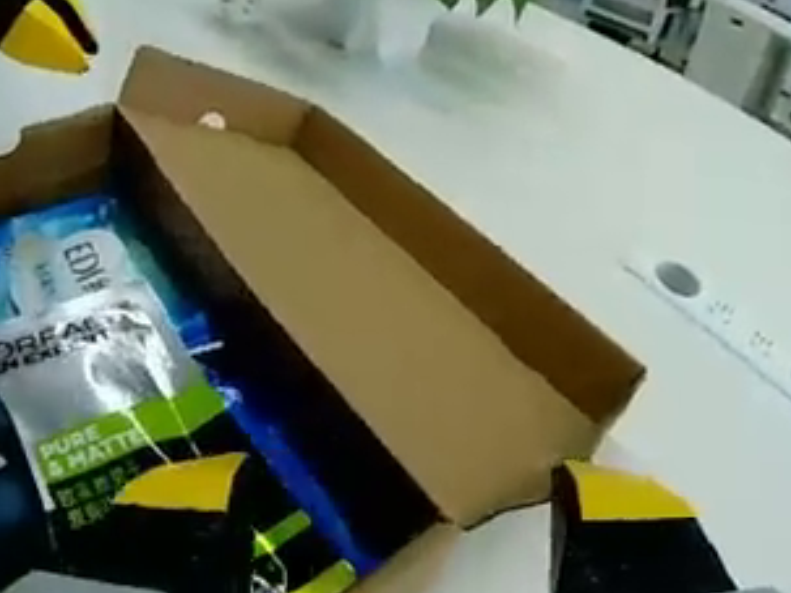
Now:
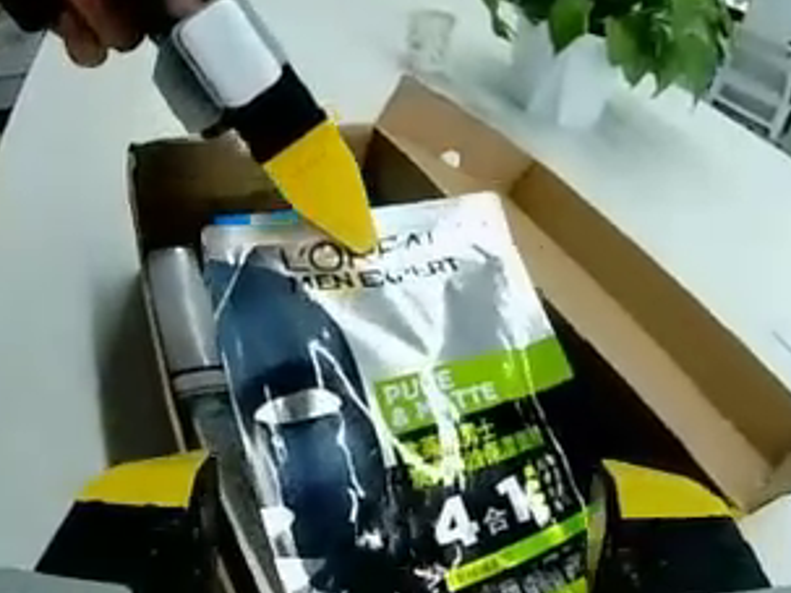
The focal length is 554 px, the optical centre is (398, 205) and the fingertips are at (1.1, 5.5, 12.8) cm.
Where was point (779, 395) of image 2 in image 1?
[596, 343]
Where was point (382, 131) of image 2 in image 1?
[120, 109]
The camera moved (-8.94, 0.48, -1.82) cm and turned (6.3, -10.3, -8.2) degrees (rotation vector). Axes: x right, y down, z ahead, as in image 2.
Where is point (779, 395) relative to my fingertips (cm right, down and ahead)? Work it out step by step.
Same point in image 1: (596, 343)
Lens distortion: too large to triangulate
Depth by eye ~ 25.4 cm
Right of the camera ~ 22.3 cm
Down from the camera ~ 11.1 cm
Offset = (right, down, depth) - fingertips = (22.3, 11.1, 25.4) - (1.1, 5.5, 12.8) = (21.2, 5.6, 12.6) cm
Between the fingers? no
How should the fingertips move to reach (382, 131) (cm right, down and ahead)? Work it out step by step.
Same point in image 1: (120, 109)
Lens distortion: too large to triangulate
Depth by eye ~ 33.6 cm
Right of the camera = (x - centre x) * depth / focal length = (382 - 398) * 33.6 / 554 = -1.0 cm
Down from the camera = (y - centre y) * depth / focal length = (131 - 205) * 33.6 / 554 = -4.5 cm
Offset = (right, down, depth) - fingertips = (-1.0, -4.5, 33.6) - (1.1, 5.5, 12.8) = (-2.1, -10.0, 20.8) cm
Between the fingers? no
